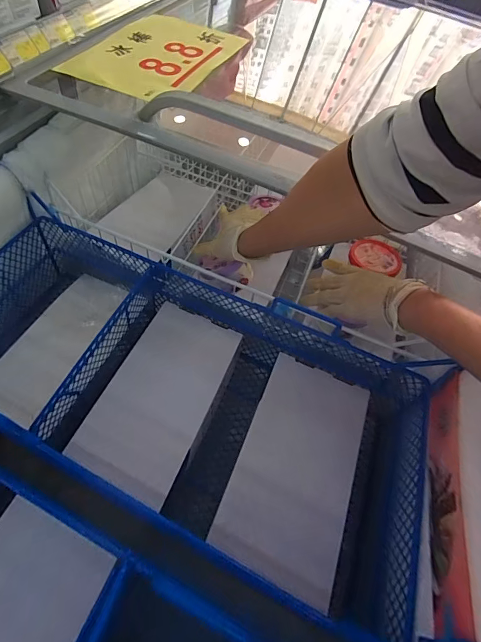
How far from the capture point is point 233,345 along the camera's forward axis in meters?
0.594

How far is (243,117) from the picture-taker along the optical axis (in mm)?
401

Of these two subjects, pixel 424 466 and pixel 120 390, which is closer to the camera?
pixel 424 466

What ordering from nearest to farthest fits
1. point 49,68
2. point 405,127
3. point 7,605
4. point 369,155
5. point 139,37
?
point 405,127 < point 369,155 < point 7,605 < point 49,68 < point 139,37

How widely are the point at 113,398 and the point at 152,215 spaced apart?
35.3 cm

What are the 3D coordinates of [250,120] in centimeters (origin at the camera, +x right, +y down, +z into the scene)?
(1.2, -23.9, 40.2)

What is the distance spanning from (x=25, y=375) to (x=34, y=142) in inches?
13.42

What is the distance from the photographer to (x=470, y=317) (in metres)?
0.379

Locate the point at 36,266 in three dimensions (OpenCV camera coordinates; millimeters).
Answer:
(-346, -98, 608)

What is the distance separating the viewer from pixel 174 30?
60.7 centimetres

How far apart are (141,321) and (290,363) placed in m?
0.233

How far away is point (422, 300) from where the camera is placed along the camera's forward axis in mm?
418

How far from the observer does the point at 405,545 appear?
437 millimetres

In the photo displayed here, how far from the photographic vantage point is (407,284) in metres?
0.449

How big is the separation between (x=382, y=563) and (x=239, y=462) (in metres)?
0.177

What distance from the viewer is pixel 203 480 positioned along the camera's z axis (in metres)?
0.569

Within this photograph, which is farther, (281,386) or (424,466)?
(281,386)

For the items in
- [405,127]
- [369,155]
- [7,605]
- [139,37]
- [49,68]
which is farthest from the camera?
[139,37]

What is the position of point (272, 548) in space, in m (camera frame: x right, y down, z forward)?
(0.033, 0.238, 0.479)

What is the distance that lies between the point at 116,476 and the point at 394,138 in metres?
0.471

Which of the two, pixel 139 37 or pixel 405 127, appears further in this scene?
pixel 139 37

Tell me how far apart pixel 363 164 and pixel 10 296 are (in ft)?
1.871

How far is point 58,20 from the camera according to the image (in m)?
0.493
